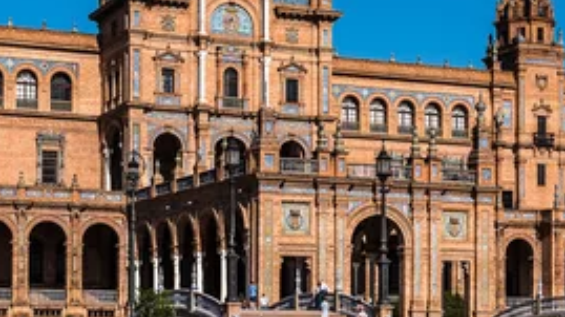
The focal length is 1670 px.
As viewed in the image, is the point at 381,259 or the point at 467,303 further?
the point at 467,303

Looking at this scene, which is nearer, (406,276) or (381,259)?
(381,259)

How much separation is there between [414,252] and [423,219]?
1631 millimetres

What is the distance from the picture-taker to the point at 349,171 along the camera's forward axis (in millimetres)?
75411

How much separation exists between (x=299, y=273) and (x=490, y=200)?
9.78 metres

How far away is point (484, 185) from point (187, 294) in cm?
1703

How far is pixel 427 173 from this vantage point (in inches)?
2984

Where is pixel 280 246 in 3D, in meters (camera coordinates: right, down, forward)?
(-0.10, 3.86, 73.46)

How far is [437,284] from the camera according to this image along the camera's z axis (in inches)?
2938

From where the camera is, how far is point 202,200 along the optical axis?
257 feet

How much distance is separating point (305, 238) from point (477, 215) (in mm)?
8411

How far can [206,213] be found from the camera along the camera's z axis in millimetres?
77546

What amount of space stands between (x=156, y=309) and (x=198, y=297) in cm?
406

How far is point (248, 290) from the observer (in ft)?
235

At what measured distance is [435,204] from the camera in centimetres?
7548

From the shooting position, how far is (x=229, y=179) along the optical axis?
73.7 meters

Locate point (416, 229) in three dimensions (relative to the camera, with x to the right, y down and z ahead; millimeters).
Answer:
(5954, 3160, 74798)

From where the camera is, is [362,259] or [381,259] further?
[362,259]

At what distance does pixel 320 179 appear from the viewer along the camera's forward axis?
7373 centimetres

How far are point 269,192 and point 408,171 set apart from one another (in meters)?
6.69

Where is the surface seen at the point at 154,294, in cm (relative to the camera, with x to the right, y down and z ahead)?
(-480, 511, 6272)
